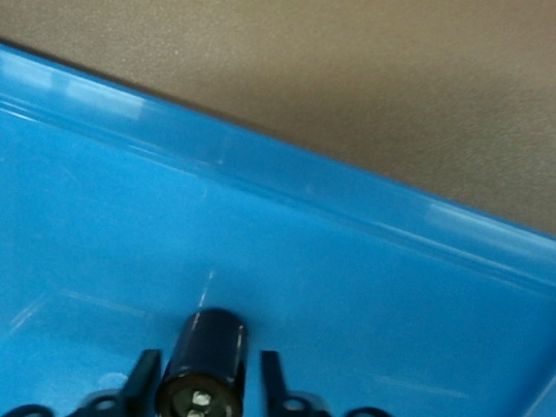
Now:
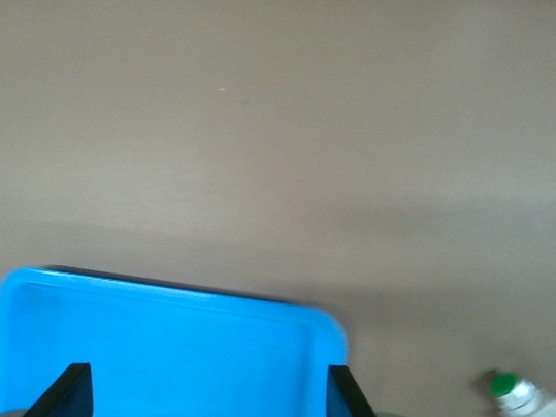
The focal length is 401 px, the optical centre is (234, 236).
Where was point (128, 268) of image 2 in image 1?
[161, 69]
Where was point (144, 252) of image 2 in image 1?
[218, 27]
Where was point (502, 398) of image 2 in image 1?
out of view
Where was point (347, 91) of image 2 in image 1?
out of view
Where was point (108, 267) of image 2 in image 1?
[104, 55]
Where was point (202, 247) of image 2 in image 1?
[395, 46]
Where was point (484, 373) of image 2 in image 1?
out of view
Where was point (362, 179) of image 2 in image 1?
out of view
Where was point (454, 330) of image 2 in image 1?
out of view
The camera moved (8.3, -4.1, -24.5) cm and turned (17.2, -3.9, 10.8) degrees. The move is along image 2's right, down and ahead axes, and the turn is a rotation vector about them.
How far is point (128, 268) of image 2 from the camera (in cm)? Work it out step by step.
In image 1: (161, 69)
Lens distortion: small
Corrected for the turn = (161, 69) rotated by (-17.2, 3.9, -10.8) degrees = (176, 211)
Parallax in y = 211 - 268 = -57 px
Pixels from centre = 211 - 236 = -25 px
Depth = (focal length * move down - pixels from centre * move ahead) / parallax = (401 * (-4.1) - (-25) * (-24.5)) / (-57) = (-1644.1 - 612.5) / (-57) = -2256.6 / (-57) = 39.6 cm
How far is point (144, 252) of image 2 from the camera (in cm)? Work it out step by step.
In image 1: (218, 27)
Lens distortion: small
Corrected for the turn = (218, 27) rotated by (-17.2, 3.9, -10.8) degrees = (221, 166)
Parallax in y = 166 - 252 = -86 px
Pixels from centre = 166 - 236 = -70 px
Depth = (focal length * move down - pixels from centre * move ahead) / parallax = (401 * (-4.1) - (-70) * (-24.5)) / (-86) = (-1644.1 - 1715) / (-86) = -3359.1 / (-86) = 39.1 cm
